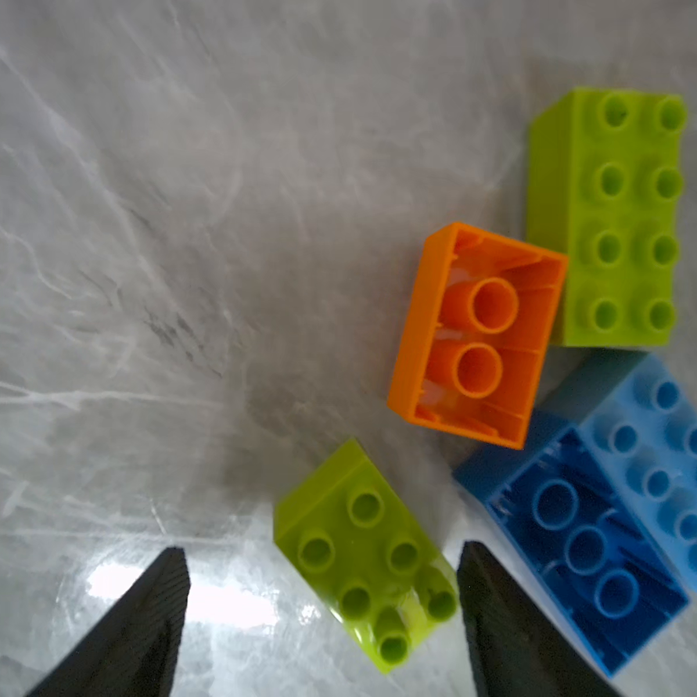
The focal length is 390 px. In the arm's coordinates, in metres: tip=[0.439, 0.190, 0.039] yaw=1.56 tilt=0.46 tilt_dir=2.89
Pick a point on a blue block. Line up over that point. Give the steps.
Blue block: at (550, 499)
Going straight down, the gripper lands at: (313, 558)
Error right in the image ≈ 0.068 m
Error up in the image ≈ 0.010 m
Image right, in the arm's axes = (cos(yaw), sin(yaw)) = (cos(1.56), sin(1.56)) = (0.011, 1.000)
Image up, in the arm's axes = (-sin(yaw), cos(yaw)) = (-1.000, 0.011)
Move = error right × image right + error up × image up = 0.068 × (0.011, 1.000) + 0.010 × (-1.000, 0.011) = (-0.009, 0.068) m
Target = tip + move = (0.439, 0.190) + (-0.009, 0.068) = (0.430, 0.258) m
Length of the move = √((-0.009)² + 0.068²) = 0.069 m
Lined up before moving (within 0.02 m)? 0.069 ≥ 0.02, so no
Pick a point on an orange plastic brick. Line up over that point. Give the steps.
Orange plastic brick: at (488, 281)
Going straight down, the gripper lands at: (313, 558)
Error right in the image ≈ 0.044 m
Error up in the image ≈ 0.065 m
Image right, in the arm's axes = (cos(yaw), sin(yaw)) = (cos(1.56), sin(1.56)) = (0.011, 1.000)
Image up, in the arm's axes = (-sin(yaw), cos(yaw)) = (-1.000, 0.011)
Move = error right × image right + error up × image up = 0.044 × (0.011, 1.000) + 0.065 × (-1.000, 0.011) = (-0.065, 0.045) m
Target = tip + move = (0.439, 0.190) + (-0.065, 0.045) = (0.374, 0.235) m
Length of the move = √((-0.065)² + 0.045²) = 0.079 m
Lined up before moving (within 0.02 m)? 0.079 ≥ 0.02, so no
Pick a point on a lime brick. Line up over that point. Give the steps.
Lime brick: at (604, 139)
Going straight down, the gripper lands at: (313, 558)
Error right in the image ≈ 0.077 m
Error up in the image ≈ 0.102 m
Image right, in the arm's axes = (cos(yaw), sin(yaw)) = (cos(1.56), sin(1.56)) = (0.011, 1.000)
Image up, in the arm's axes = (-sin(yaw), cos(yaw)) = (-1.000, 0.011)
Move = error right × image right + error up × image up = 0.077 × (0.011, 1.000) + 0.102 × (-1.000, 0.011) = (-0.101, 0.078) m
Target = tip + move = (0.439, 0.190) + (-0.101, 0.078) = (0.338, 0.268) m
Length of the move = √((-0.101)² + 0.078²) = 0.128 m
Lined up before moving (within 0.02 m)? 0.128 ≥ 0.02, so no
